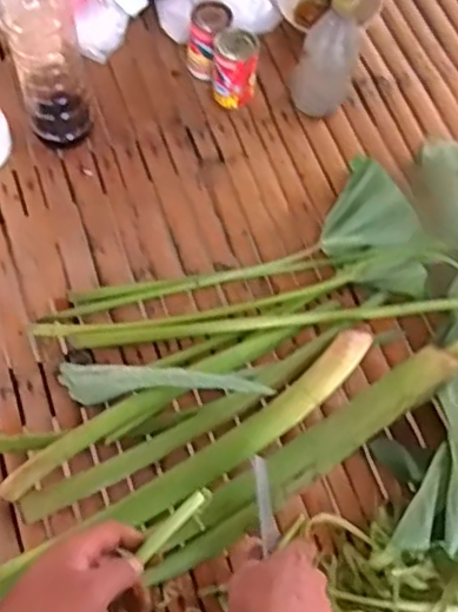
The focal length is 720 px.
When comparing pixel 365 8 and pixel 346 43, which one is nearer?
pixel 346 43

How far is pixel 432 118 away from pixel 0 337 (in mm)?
615

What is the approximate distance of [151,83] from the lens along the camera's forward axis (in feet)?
3.106

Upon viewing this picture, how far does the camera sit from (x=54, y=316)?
79.2cm

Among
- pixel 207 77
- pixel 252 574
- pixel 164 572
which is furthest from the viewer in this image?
pixel 207 77

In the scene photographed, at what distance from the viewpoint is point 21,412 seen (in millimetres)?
756

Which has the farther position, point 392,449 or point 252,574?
point 392,449

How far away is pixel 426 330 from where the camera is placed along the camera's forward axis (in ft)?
2.664

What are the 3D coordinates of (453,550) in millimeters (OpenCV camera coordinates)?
(207, 225, 660)

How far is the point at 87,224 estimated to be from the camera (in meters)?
0.860

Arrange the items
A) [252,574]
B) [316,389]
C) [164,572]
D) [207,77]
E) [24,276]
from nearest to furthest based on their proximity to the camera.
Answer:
[252,574] < [164,572] < [316,389] < [24,276] < [207,77]

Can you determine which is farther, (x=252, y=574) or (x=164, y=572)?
(x=164, y=572)

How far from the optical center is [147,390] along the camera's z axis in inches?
28.87

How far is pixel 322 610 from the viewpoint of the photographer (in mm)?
600

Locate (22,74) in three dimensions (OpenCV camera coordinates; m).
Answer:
(-0.233, -0.261, 0.812)

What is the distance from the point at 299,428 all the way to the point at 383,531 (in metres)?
0.131

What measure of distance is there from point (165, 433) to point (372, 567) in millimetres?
238

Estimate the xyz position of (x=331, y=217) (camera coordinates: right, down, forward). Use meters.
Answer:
(0.120, -0.103, 0.847)

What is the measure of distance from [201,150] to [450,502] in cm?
50.8

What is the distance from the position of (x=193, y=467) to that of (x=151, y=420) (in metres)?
0.070

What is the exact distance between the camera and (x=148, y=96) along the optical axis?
938 mm

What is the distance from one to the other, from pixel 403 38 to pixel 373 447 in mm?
575

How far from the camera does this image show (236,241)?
856mm
